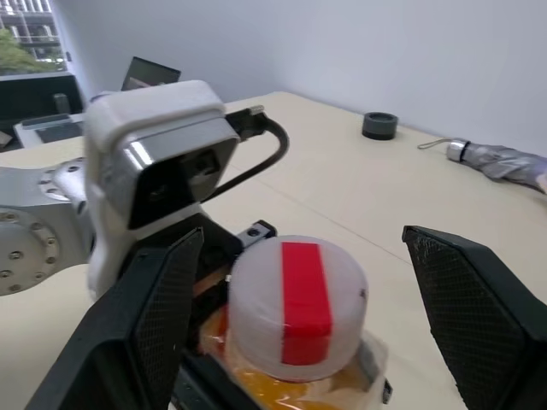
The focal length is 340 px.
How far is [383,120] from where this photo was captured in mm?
649

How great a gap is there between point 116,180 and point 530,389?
121mm

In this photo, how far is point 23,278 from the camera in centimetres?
18.7

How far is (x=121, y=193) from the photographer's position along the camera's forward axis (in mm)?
117

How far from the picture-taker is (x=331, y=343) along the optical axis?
9.4cm

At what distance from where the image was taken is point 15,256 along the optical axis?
17.9 cm

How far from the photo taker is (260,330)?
3.67 inches

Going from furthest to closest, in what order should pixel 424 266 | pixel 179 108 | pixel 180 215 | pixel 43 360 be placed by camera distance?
pixel 43 360 → pixel 180 215 → pixel 179 108 → pixel 424 266

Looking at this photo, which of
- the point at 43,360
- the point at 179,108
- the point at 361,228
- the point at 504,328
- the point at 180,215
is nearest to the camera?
the point at 504,328

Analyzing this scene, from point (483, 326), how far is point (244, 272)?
0.06m

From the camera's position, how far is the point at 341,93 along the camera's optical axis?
795 millimetres

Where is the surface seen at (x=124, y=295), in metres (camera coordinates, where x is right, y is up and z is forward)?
(-0.029, -0.018, 0.067)

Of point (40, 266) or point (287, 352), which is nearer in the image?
point (287, 352)

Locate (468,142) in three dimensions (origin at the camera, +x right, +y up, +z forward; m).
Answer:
(0.320, 0.105, 0.541)

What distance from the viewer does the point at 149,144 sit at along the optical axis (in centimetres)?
10.9

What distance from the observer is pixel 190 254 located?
0.306 feet

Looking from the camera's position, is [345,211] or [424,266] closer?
[424,266]

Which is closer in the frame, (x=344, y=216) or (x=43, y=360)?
(x=43, y=360)

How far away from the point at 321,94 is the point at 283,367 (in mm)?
820

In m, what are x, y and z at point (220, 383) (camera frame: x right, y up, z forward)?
(-0.017, -0.058, 0.110)

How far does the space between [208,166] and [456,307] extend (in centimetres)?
9.5

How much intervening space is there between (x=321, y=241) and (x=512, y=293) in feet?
0.20

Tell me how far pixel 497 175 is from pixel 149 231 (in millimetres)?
517
